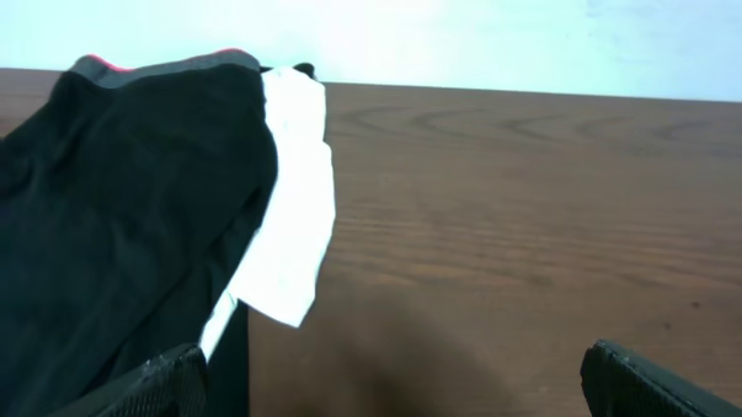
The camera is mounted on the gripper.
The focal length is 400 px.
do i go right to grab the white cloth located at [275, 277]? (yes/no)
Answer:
No.
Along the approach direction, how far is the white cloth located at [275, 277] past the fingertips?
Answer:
17.1 cm.
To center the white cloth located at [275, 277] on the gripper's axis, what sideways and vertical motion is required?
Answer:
8.8 cm left; 9.1 cm down.
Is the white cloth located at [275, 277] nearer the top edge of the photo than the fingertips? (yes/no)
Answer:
Yes.
